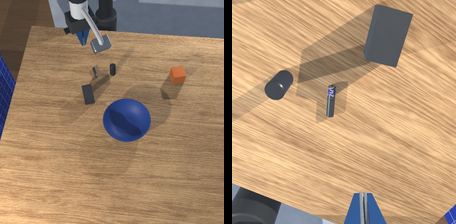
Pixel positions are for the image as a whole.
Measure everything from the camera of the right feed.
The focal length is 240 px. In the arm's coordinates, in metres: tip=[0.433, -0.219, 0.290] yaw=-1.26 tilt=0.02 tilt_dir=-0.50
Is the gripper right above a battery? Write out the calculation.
Battery: pixel (330, 101)
Spot straight below the gripper: (354, 98)
Offset right in the image ≈ -0.032 m
Offset up in the image ≈ 0.001 m
Image right, in the arm's axes = (cos(yaw), sin(yaw)) = (cos(-1.26), sin(-1.26)) = (0.306, -0.952)
Image up, in the arm's axes = (-sin(yaw), cos(yaw)) = (0.952, 0.306)
Move = offset right * image right + offset up * image up = -0.032 * (0.306, -0.952) + 0.001 * (0.952, 0.306) = (-0.009, 0.031) m
Goal = tip + move = (0.433, -0.219) + (-0.009, 0.031) = (0.424, -0.188) m
Length of the move = sqrt((-0.009)^2 + 0.031^2) = 0.032 m
Lined up (within 0.02 m)? 0.032 >= 0.02, so no
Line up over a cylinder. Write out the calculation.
Cylinder: pixel (279, 85)
Spot straight below the gripper: (354, 98)
Offset right in the image ≈ -0.086 m
Offset up in the image ≈ 0.035 m
Image right, in the arm's axes = (cos(yaw), sin(yaw)) = (cos(-1.26), sin(-1.26)) = (0.306, -0.952)
Image up, in the arm's axes = (-sin(yaw), cos(yaw)) = (0.952, 0.306)
Move = offset right * image right + offset up * image up = -0.086 * (0.306, -0.952) + 0.035 * (0.952, 0.306) = (0.007, 0.093) m
Goal = tip + move = (0.433, -0.219) + (0.007, 0.093) = (0.440, -0.126) m
Length of the move = sqrt(0.007^2 + 0.093^2) = 0.093 m
Lined up before moving (within 0.02 m)? 0.093 >= 0.02, so no
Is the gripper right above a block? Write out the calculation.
Block: pixel (386, 35)
Spot straight below the gripper: (354, 98)
Offset right in the image ≈ 0.031 m
Offset up in the image ≈ 0.089 m
Image right, in the arm's axes = (cos(yaw), sin(yaw)) = (cos(-1.26), sin(-1.26)) = (0.306, -0.952)
Image up, in the arm's axes = (-sin(yaw), cos(yaw)) = (0.952, 0.306)
Move = offset right * image right + offset up * image up = 0.031 * (0.306, -0.952) + 0.089 * (0.952, 0.306) = (0.094, -0.002) m
Goal = tip + move = (0.433, -0.219) + (0.094, -0.002) = (0.527, -0.221) m
Length of the move = sqrt(0.094^2 + (-0.002)^2) = 0.094 m
Lined up (within 0.02 m)? 0.094 >= 0.02, so no
